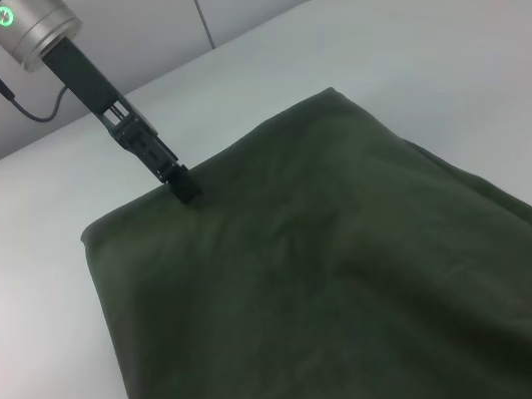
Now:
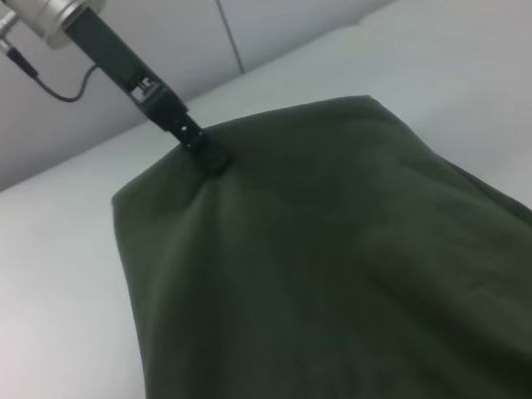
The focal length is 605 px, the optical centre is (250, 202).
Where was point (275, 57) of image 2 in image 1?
[244, 33]
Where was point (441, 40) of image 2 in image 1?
[401, 13]
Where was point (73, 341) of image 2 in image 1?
[61, 308]
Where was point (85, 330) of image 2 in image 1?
[72, 298]
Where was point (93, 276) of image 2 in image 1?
[77, 248]
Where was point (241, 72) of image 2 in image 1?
[212, 47]
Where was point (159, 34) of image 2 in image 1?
[130, 13]
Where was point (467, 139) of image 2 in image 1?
[422, 108]
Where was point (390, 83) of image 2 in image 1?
[353, 56]
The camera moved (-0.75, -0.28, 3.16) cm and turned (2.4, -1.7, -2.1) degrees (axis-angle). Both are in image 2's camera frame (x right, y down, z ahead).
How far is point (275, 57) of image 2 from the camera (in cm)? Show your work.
Match in image 1: (244, 33)
Lens distortion: small
With the camera's turn undone = (244, 33) rotated by (-2.4, 1.7, 2.1) degrees = (268, 60)
Parallax in x = 268 - 275 = -7 px, too small to triangulate
Estimated depth ≈ 82.2 cm
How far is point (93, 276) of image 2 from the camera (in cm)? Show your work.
Match in image 1: (77, 248)
Lens distortion: small
With the camera's turn undone = (77, 248) rotated by (-2.4, 1.7, 2.1) degrees = (94, 267)
Parallax in y = 267 - 276 = -9 px, too small to triangulate
Estimated depth ≈ 48.7 cm
